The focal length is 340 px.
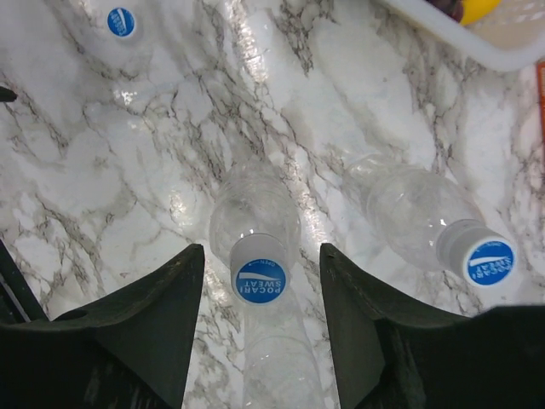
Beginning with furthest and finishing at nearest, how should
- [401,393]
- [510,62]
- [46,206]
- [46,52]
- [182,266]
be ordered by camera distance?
[46,206]
[46,52]
[510,62]
[182,266]
[401,393]

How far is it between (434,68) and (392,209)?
7.95 inches

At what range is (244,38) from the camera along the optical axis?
329mm

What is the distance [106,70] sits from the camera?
0.330 meters

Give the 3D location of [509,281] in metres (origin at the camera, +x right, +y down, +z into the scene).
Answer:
(0.295, 0.095, 0.415)

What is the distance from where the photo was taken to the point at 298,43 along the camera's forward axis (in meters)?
0.333

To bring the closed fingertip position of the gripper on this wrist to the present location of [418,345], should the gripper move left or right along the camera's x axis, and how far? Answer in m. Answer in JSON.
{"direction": "right", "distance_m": 0.027}

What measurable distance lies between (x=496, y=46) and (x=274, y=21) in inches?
7.66

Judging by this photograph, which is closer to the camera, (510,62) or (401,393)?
(401,393)

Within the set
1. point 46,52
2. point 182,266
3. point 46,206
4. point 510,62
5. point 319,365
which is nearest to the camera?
point 182,266

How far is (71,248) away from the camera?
1.230 ft

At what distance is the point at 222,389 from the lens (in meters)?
0.434

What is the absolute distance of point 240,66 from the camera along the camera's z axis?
13.21 inches

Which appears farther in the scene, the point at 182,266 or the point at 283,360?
the point at 283,360

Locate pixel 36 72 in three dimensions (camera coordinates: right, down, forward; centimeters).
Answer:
(-23.7, -13.3, 32.7)

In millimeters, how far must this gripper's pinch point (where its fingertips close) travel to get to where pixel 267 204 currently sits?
60

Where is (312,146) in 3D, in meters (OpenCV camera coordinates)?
(0.040, -0.064, 0.360)

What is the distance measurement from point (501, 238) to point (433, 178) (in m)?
0.070

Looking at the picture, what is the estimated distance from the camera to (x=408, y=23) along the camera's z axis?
1.093 ft

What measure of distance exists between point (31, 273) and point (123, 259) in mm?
108

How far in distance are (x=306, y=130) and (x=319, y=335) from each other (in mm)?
252

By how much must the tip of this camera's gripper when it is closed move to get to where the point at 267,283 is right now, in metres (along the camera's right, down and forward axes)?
(0.003, 0.018, 0.015)

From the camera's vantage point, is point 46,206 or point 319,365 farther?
point 319,365

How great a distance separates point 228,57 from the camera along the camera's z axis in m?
0.333

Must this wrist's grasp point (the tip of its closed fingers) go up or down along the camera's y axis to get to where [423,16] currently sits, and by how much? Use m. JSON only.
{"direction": "up", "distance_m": 0.155}

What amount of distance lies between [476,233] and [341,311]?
113mm

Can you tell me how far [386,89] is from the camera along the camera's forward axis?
34.8cm
